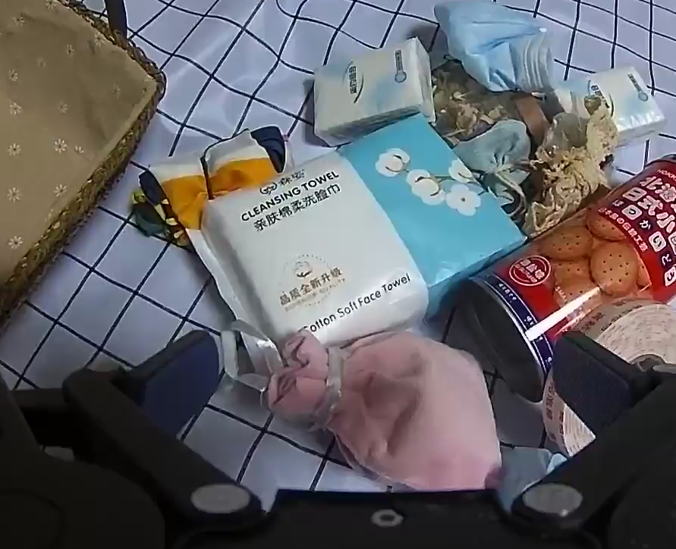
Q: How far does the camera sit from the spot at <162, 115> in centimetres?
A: Approx. 34.7 cm
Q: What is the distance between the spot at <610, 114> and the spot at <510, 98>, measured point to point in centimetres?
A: Approx. 6.9 cm
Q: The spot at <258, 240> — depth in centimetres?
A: Approx. 27.5 cm
